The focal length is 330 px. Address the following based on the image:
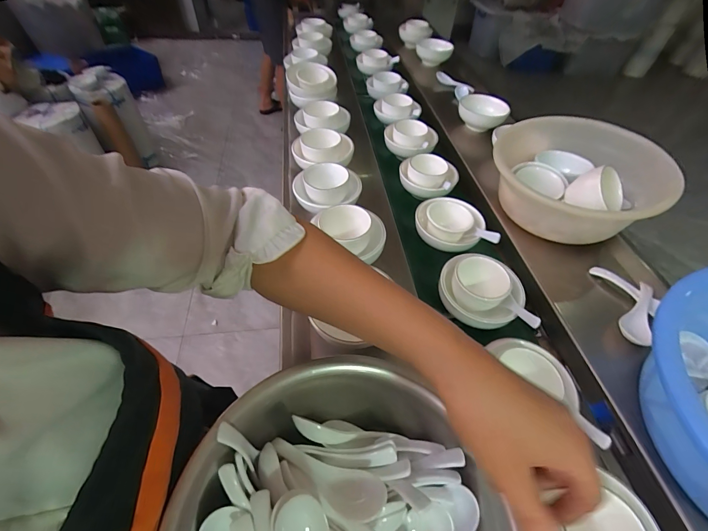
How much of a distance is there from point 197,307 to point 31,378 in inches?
55.98

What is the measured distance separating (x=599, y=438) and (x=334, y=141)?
0.58 meters

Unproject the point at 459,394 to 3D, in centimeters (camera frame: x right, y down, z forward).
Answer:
(6.0, 7.3, 18.9)

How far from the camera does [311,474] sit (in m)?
0.28

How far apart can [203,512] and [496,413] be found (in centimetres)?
21.2

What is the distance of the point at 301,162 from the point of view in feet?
2.00

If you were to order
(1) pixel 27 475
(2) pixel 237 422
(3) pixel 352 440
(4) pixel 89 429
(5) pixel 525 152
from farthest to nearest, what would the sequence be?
(5) pixel 525 152, (3) pixel 352 440, (2) pixel 237 422, (4) pixel 89 429, (1) pixel 27 475

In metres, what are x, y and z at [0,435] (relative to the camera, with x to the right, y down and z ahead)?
(-0.145, 0.069, 0.136)

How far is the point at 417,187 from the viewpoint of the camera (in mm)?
648

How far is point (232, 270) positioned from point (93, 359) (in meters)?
0.10

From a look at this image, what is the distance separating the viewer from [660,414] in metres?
0.35

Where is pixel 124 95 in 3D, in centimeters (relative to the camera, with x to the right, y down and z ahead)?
(-119.6, -88.5, 172.8)

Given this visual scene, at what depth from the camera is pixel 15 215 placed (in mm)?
152

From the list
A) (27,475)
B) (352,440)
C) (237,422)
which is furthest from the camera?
(352,440)

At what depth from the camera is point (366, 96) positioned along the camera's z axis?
3.487 ft

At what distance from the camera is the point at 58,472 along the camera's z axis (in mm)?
164

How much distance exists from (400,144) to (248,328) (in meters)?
1.04

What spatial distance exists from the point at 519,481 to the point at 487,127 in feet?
2.71

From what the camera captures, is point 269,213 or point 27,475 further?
point 269,213

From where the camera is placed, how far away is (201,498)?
0.24 meters

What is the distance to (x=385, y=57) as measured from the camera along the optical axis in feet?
3.43

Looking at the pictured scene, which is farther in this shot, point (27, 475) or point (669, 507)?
point (669, 507)
